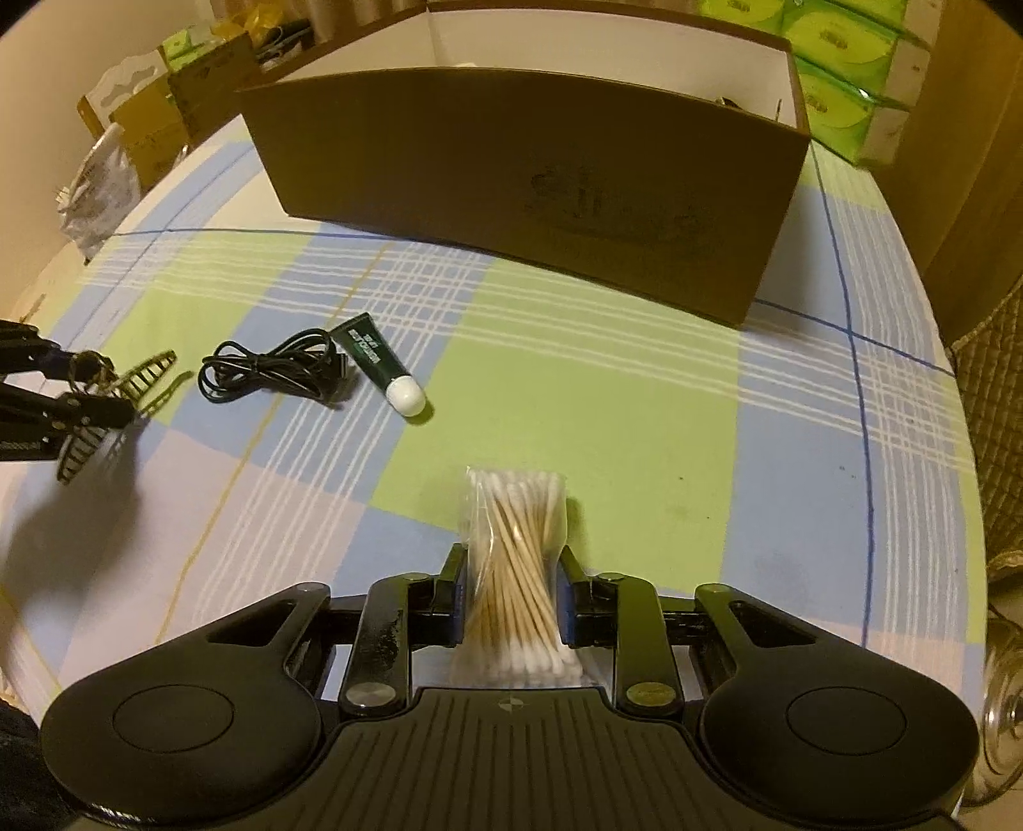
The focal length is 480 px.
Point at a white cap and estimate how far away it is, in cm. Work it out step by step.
Position in the image: (406, 396)
Edge pixels: (393, 380), (419, 413)
Span in the image = sqrt((419 - 393)^2 + (413 - 380)^2) = 42 px
Physical span ≈ 1.9 cm
Depth = focal length * physical span / span in the image = 480 * 1.9 / 42 = 21.7 cm
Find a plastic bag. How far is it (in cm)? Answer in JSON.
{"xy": [513, 518], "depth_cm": 13.8}
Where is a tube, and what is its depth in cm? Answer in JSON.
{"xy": [360, 339], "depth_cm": 23.4}
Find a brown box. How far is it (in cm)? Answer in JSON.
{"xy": [570, 137], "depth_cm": 18.1}
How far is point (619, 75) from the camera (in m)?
0.32
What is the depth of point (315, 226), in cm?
31.1
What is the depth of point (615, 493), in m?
0.19
